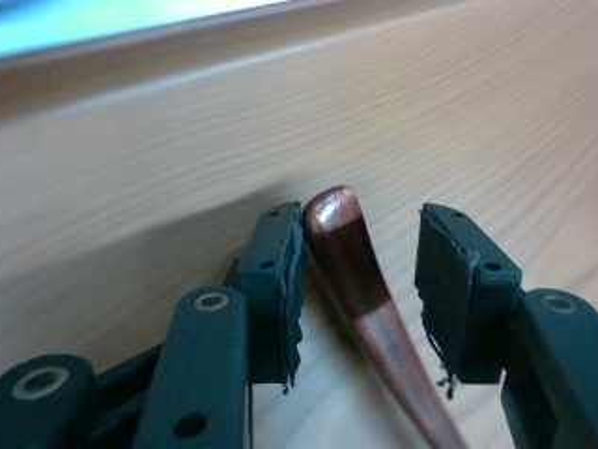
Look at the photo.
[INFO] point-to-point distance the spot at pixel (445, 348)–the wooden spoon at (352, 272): 0.026m.
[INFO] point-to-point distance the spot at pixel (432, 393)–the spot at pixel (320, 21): 0.111m.
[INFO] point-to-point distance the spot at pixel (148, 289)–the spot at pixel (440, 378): 0.088m.
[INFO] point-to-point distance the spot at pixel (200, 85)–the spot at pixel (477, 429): 0.141m.
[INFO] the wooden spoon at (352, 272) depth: 0.094m.
